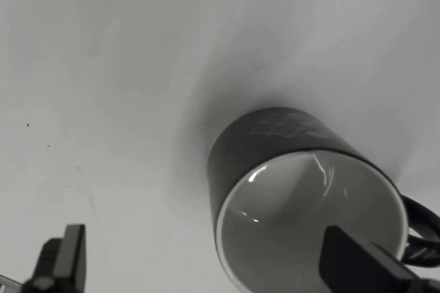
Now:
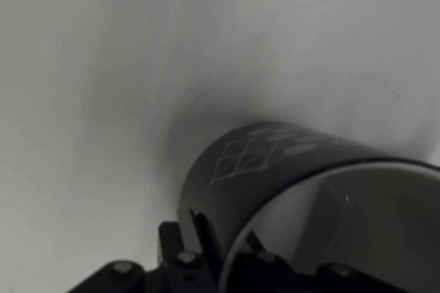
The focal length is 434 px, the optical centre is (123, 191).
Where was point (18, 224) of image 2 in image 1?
[103, 147]
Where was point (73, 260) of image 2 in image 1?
[139, 180]
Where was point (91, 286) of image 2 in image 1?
on the gripper
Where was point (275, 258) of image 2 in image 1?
on the gripper
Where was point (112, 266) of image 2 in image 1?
on the gripper
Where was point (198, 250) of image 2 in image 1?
on the gripper
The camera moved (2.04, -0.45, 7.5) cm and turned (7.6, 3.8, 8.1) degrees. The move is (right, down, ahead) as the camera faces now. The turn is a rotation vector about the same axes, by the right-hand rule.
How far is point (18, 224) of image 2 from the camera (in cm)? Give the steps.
Match in image 1: (103, 147)
Lens distortion: small
With the camera's turn undone = (103, 147) rotated by (-7.6, -3.8, -8.1) degrees = (72, 210)
Shift in x = 72 - 18 = 54 px
Pixels from centre = 72 - 123 = -51 px
Depth = (focal length * move right - pixels from centre * move ahead) / shift = (434 * 2.04 - (-51) * 7.5) / 54 = (885.36 - (-382.5)) / 54 = 1267.86 / 54 = 23.5 cm
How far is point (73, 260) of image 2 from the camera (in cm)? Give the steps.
Match in image 1: (139, 180)
Lens distortion: small
With the camera's turn undone = (139, 180) rotated by (-7.6, -3.8, -8.1) degrees = (113, 237)
Shift in x = 113 - 73 = 40 px
Pixels from centre = 113 - 123 = -10 px
Depth = (focal length * move right - pixels from centre * move ahead) / shift = (434 * 2.04 - (-10) * 7.5) / 40 = (885.36 - (-75)) / 40 = 960.36 / 40 = 24.0 cm
